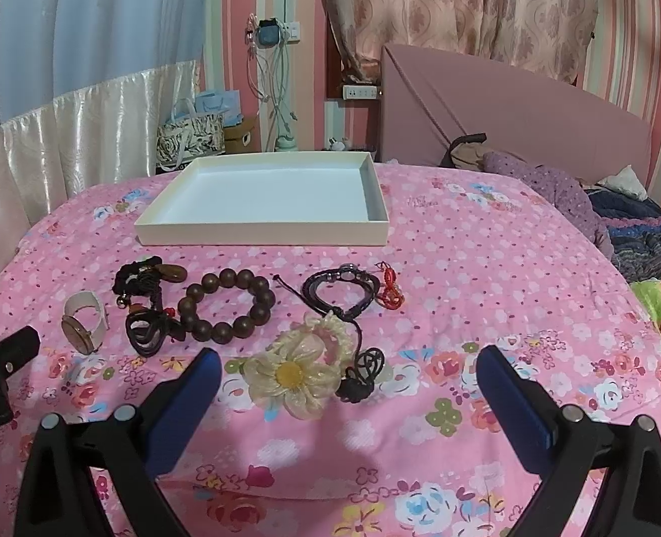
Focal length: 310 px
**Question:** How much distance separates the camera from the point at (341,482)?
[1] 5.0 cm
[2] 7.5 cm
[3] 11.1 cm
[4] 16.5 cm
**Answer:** 4

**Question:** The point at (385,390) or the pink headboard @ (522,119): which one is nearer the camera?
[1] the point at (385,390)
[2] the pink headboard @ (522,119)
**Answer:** 1

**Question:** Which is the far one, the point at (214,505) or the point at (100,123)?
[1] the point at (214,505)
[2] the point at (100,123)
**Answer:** 2

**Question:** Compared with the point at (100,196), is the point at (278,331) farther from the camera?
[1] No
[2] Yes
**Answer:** 1

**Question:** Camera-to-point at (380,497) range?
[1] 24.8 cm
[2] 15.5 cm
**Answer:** 2

